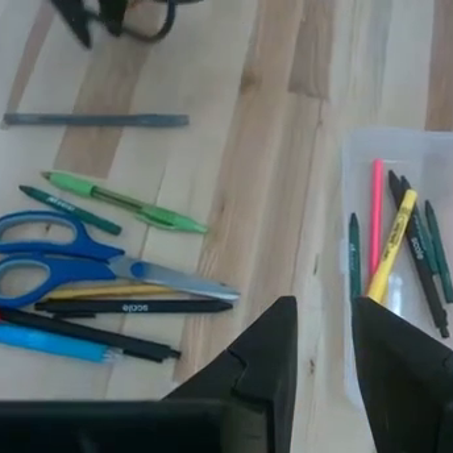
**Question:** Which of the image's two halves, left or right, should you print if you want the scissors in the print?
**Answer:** Left.

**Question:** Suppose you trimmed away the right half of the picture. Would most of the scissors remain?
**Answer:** Yes.

